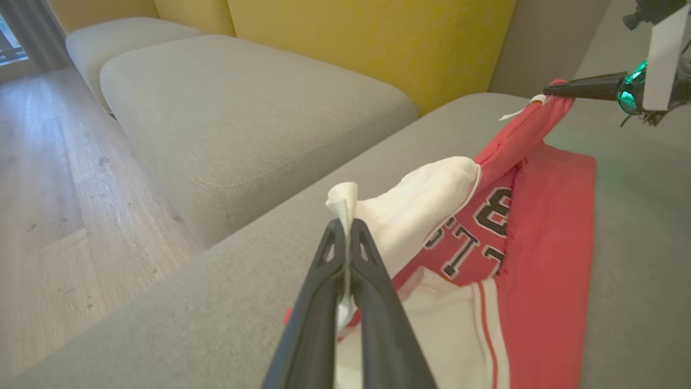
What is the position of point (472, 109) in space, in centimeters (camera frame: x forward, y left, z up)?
(51.2, -24.7, 18.9)

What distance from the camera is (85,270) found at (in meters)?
0.694

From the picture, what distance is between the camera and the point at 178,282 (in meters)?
0.263

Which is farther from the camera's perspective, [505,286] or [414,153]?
[414,153]

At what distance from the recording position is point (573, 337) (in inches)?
7.35

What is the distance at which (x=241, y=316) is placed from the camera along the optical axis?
0.723 feet

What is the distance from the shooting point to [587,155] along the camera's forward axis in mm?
361

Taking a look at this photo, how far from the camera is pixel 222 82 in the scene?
2.117 ft

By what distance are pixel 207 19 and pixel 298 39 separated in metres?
0.761

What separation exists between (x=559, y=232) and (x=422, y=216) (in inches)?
8.08

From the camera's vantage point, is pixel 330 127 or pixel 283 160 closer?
pixel 283 160

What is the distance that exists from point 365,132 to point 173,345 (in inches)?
18.57

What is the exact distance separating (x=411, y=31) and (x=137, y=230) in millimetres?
955

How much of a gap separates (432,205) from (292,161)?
0.361 metres

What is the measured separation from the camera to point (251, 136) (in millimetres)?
473

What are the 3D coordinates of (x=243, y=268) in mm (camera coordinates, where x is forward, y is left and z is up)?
(261, 102, -62)

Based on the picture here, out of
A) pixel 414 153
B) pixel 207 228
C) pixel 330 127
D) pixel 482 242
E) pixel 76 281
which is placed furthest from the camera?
pixel 76 281

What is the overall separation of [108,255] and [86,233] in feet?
0.503

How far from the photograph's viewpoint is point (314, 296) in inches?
2.72

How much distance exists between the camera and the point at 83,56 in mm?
1127

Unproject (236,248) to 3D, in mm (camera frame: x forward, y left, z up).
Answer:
(290, 120, -46)

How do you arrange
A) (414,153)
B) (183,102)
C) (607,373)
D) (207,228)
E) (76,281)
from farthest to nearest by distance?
1. (76,281)
2. (183,102)
3. (207,228)
4. (414,153)
5. (607,373)

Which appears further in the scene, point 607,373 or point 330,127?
point 330,127
